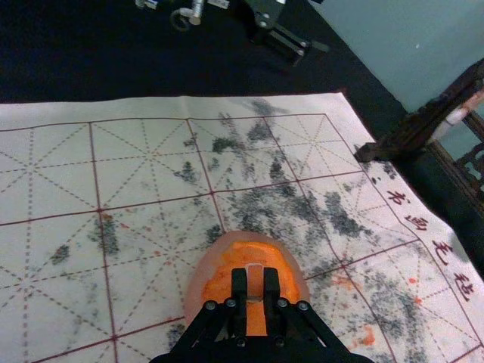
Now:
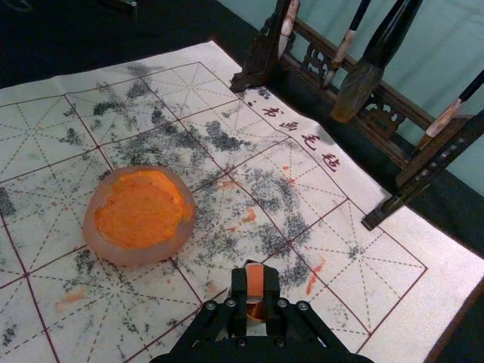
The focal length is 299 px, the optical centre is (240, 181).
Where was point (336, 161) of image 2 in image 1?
[470, 287]
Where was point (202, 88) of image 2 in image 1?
[325, 148]
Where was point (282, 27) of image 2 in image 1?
[450, 114]
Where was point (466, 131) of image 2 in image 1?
out of view
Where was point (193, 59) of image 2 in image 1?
[318, 109]
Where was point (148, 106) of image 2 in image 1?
[268, 155]
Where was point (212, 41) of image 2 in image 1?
[340, 94]
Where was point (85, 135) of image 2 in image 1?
[200, 174]
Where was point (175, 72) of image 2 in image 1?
[299, 120]
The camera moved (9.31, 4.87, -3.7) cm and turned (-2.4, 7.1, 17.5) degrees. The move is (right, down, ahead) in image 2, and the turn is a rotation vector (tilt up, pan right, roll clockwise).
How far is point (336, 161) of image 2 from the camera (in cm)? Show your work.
Same point in image 1: (470, 287)
Lens distortion: small
Corrected for the turn = (470, 287) rotated by (2.4, -7.1, -17.5) degrees = (431, 203)
Shift in x = 431 − 336 = 95 px
Pixels from centre = 431 − 240 = 191 px
Depth = (focal length × move right − pixels from centre × move ahead) ÷ shift = (299 × 9.31 − 191 × (-3.7)) ÷ 95 = (2783.69 − (-706.7)) ÷ 95 = 3490.39 ÷ 95 = 36.7 cm
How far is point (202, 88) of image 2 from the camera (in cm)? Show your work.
Same point in image 1: (325, 148)
Lens distortion: small
Corrected for the turn = (325, 148) rotated by (2.4, -7.1, -17.5) degrees = (272, 118)
Shift in x = 272 − 202 = 70 px
Pixels from centre = 272 − 240 = 32 px
Depth = (focal length × move right − pixels from centre × move ahead) ÷ shift = (299 × 9.31 − 32 × (-3.7)) ÷ 70 = (2783.69 − (-118.4)) ÷ 70 = 2902.09 ÷ 70 = 41.5 cm
